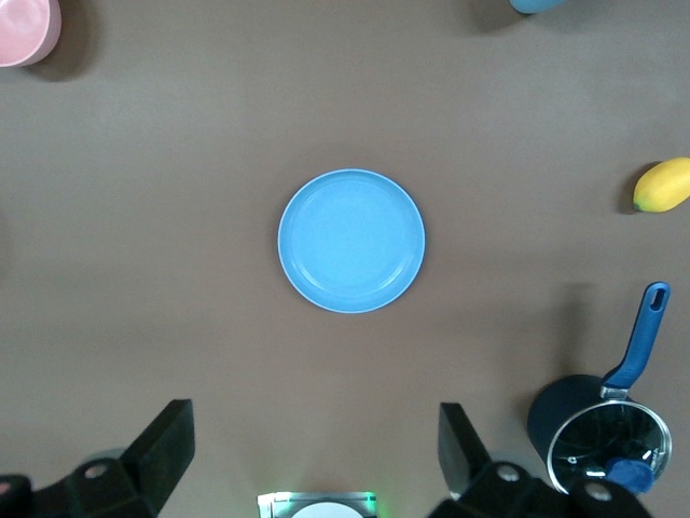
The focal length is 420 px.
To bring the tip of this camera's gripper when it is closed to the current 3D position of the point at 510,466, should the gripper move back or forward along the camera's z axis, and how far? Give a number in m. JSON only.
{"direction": "back", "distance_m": 0.057}

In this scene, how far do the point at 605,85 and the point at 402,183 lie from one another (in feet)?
0.963

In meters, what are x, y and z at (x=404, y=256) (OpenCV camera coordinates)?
(0.080, -0.006, 0.585)

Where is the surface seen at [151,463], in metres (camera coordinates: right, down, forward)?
(-0.056, 0.057, 0.117)

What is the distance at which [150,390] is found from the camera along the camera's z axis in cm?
63.9

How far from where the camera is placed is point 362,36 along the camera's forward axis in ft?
1.731

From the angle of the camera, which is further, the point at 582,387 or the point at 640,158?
the point at 582,387

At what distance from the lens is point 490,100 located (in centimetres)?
54.7

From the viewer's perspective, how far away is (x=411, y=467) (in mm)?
672

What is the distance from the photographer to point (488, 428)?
660mm

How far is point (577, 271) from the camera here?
602 mm

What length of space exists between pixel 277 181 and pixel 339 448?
0.425 m

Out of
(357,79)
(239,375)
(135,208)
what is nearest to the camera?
(357,79)

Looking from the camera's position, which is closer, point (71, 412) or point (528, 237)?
point (528, 237)

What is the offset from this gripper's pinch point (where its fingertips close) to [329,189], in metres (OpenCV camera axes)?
(-0.014, -0.156, 0.401)

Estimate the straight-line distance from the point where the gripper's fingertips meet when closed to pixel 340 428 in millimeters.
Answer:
532

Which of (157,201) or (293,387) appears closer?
(157,201)

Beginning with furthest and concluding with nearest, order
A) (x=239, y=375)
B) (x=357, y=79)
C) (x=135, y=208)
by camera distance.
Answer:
(x=239, y=375) > (x=135, y=208) > (x=357, y=79)

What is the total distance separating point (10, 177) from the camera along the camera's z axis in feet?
1.848

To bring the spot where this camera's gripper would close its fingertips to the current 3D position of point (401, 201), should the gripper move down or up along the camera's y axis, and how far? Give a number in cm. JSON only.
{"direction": "up", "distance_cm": 14.0}

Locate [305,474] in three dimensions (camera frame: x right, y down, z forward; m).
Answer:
(-0.068, 0.346, 0.673)

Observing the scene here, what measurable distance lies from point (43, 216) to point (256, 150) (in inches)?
12.35

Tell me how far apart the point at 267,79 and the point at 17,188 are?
0.376 metres

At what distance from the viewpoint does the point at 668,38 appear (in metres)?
0.531

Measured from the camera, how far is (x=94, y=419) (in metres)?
0.650

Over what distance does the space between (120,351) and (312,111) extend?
1.479 ft

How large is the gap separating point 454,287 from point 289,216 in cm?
25.7
